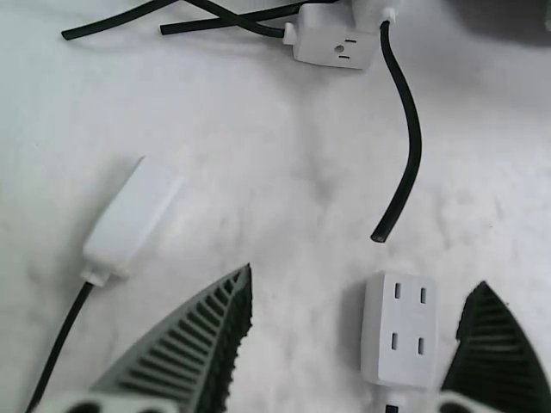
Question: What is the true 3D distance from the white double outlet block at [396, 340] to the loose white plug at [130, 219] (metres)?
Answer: 0.12 metres

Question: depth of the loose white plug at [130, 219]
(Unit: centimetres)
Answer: 16 centimetres

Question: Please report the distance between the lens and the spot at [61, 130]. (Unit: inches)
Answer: 8 inches

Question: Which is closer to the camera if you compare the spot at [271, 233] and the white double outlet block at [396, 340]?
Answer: the white double outlet block at [396, 340]

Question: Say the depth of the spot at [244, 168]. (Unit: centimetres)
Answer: 21 centimetres

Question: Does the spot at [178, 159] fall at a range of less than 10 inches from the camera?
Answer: yes

